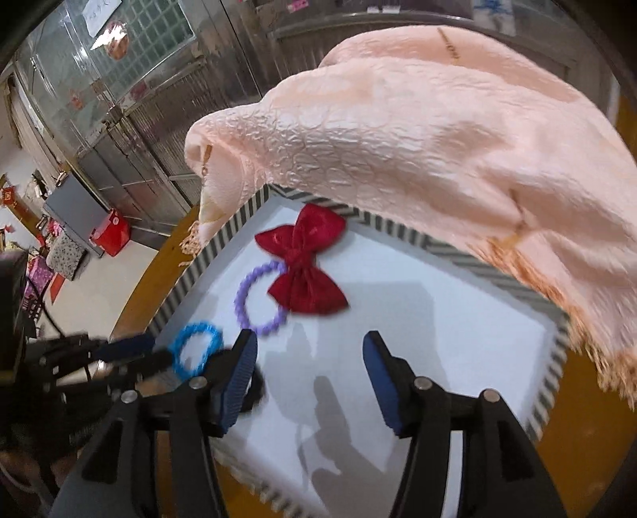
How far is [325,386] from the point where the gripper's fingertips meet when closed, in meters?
0.07

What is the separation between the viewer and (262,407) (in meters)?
0.17

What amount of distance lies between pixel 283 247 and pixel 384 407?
6.69 inches

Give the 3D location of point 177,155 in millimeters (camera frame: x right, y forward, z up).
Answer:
(-553, 844, 493)

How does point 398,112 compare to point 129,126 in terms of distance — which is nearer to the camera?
point 398,112

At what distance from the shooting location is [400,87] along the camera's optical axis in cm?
19.4

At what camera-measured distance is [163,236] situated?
1762mm

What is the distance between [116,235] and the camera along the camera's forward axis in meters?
1.85

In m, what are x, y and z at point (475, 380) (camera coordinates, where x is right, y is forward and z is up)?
(0.128, 0.140, -0.082)

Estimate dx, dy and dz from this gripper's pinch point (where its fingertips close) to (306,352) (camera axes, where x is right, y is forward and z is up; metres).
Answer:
(-0.002, 0.061, -0.028)

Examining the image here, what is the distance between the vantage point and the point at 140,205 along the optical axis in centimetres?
150.8

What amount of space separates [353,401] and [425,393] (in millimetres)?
109

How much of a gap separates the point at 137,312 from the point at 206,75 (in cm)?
62.5

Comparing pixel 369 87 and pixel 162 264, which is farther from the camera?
pixel 162 264

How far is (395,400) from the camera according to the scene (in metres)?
0.07

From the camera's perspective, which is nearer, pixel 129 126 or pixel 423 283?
pixel 423 283

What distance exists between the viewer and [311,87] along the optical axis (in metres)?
0.20

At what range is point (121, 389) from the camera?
10.2 centimetres

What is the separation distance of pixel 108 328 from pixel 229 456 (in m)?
2.03

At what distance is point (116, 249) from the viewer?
1897 millimetres

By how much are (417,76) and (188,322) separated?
1.271ft

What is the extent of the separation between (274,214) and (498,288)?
0.799 feet

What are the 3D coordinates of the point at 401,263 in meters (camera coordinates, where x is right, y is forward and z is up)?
(0.083, 0.206, 0.008)

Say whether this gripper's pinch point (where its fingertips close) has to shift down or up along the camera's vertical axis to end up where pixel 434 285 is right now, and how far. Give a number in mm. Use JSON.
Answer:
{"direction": "up", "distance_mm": 26}

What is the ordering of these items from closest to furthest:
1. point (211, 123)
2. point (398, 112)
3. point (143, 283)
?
1. point (398, 112)
2. point (211, 123)
3. point (143, 283)

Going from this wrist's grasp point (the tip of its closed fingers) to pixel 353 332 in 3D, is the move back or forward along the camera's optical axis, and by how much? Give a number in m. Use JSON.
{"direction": "forward", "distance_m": 0.059}

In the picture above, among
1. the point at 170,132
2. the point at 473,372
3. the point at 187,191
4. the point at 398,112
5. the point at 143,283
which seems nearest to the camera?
the point at 473,372
